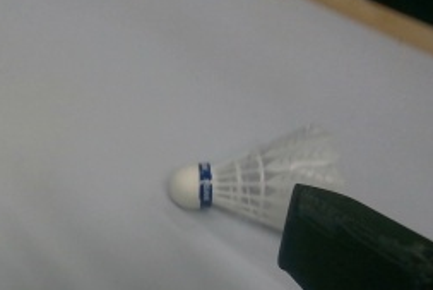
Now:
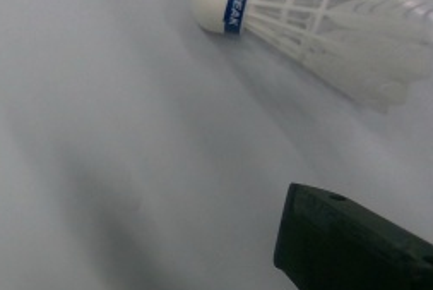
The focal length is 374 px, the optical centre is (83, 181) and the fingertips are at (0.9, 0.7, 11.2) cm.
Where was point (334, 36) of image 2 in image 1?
[277, 196]
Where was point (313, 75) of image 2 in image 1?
[270, 229]
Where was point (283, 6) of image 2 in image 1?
[236, 184]
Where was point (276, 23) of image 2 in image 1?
[236, 195]
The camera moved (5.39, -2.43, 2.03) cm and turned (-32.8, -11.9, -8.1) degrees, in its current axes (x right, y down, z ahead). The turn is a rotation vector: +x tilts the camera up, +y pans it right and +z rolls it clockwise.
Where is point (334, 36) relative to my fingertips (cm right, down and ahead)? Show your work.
In image 1: (277, 196)
Lens distortion: small
Corrected for the turn = (277, 196) rotated by (32.8, 11.9, 8.1) degrees = (443, -10)
Parallax in x = 443 - 334 = 109 px
Pixels from centre = 443 - 83 = 360 px
Depth = (focal length * move right - pixels from centre * move ahead) / parallax = (374 * 5.39 - 360 * 2.03) / 109 = (2015.86 - 730.8) / 109 = 1285.06 / 109 = 11.8 cm
Right of the camera = (x - centre x) * depth / focal length = (334 - 83) * 11.8 / 374 = 7.9 cm
Down from the camera = (y - centre y) * depth / focal length = (36 - 181) * 11.8 / 374 = -4.6 cm
From the fingertips = (right, down, depth) - fingertips = (7.9, -4.6, 11.8) - (0.9, 0.7, 11.2) = (7.0, -5.3, 0.6) cm
Would closing now pinch that exact spot? no
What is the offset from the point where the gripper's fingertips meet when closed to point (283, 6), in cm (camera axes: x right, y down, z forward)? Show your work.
In image 1: (236, 184)
Lens distortion: small
Corrected for the turn = (236, 184) rotated by (32.8, 11.9, 8.1) degrees = (392, -34)
Parallax in x = 392 - 283 = 109 px
Pixels from centre = 392 - 83 = 309 px
Depth = (focal length * move right - pixels from centre * move ahead) / parallax = (374 * 5.39 - 309 * 2.03) / 109 = (2015.86 - 627.27) / 109 = 1388.59 / 109 = 12.7 cm
Right of the camera = (x - centre x) * depth / focal length = (283 - 83) * 12.7 / 374 = 6.8 cm
Down from the camera = (y - centre y) * depth / focal length = (6 - 181) * 12.7 / 374 = -5.9 cm
From the fingertips = (right, down, depth) - fingertips = (6.8, -5.9, 12.7) - (0.9, 0.7, 11.2) = (5.9, -6.6, 1.5) cm
Would closing now pinch that exact spot? no
